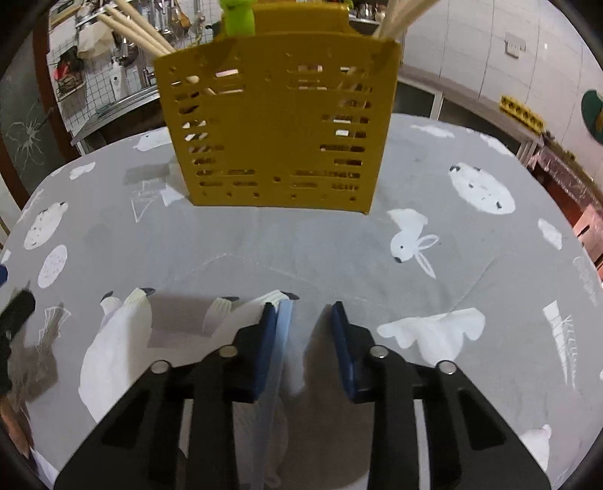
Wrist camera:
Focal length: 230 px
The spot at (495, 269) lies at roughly 5.6 inches from the camera.
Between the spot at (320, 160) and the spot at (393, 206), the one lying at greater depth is the spot at (393, 206).
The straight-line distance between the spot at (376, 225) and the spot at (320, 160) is 2.5 inches.
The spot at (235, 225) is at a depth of 6.7 inches.
